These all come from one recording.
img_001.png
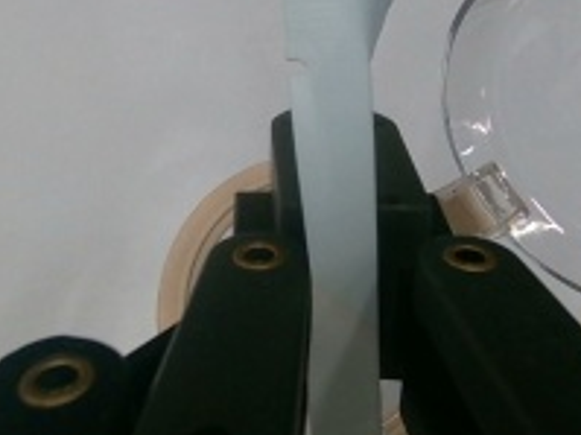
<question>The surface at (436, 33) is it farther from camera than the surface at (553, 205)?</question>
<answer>yes</answer>
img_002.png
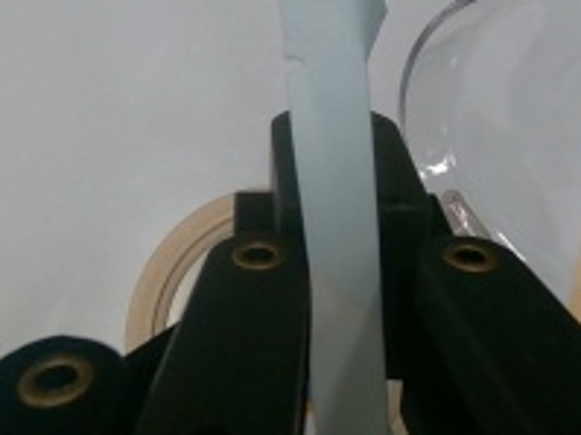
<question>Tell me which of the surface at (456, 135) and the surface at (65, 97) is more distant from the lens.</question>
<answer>The surface at (65, 97) is further away.</answer>
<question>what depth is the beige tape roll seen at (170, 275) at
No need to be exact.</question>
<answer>6 in, roughly.</answer>
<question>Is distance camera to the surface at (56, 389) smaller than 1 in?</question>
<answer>no</answer>
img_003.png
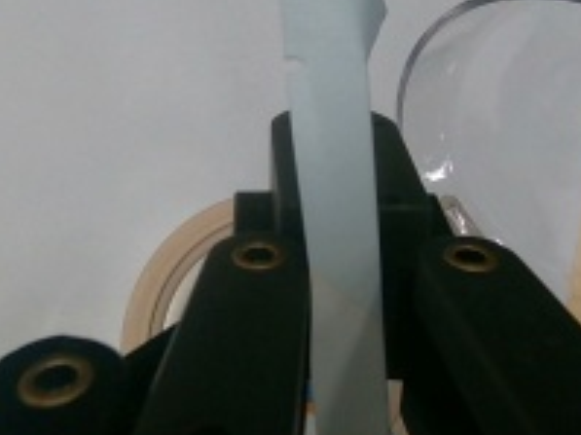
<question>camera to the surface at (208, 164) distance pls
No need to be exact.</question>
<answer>10 in, roughly.</answer>
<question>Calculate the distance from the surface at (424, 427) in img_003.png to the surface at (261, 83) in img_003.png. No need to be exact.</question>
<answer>They're about 8 in apart.</answer>
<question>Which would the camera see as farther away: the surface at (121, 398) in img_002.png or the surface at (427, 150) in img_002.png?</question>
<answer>It would be the surface at (427, 150) in img_002.png.</answer>
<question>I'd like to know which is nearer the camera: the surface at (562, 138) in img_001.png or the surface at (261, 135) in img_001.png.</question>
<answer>Closer: the surface at (562, 138) in img_001.png</answer>
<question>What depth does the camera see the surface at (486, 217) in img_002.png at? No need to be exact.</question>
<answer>About 6 in.</answer>
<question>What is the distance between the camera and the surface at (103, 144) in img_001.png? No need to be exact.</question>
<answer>Close to 10 in.</answer>
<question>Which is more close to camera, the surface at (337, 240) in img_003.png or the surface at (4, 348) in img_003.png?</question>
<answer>That would be the surface at (337, 240) in img_003.png.</answer>
